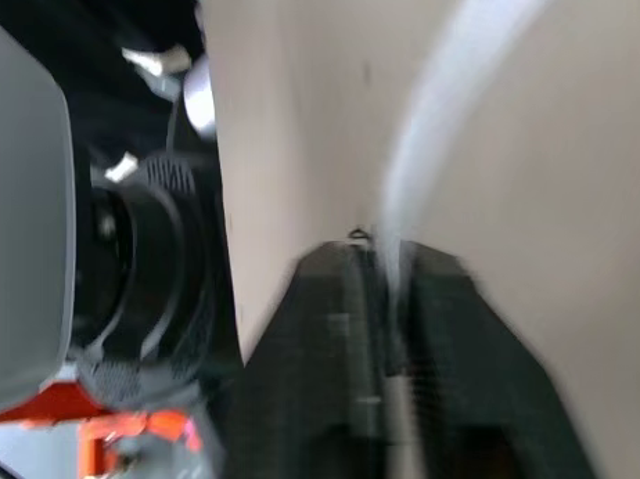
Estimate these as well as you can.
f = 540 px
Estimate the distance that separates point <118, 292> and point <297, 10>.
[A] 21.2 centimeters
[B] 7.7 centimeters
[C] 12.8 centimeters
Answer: C
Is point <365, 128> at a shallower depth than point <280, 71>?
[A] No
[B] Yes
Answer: B
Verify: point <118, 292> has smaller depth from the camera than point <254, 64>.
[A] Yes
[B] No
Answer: B
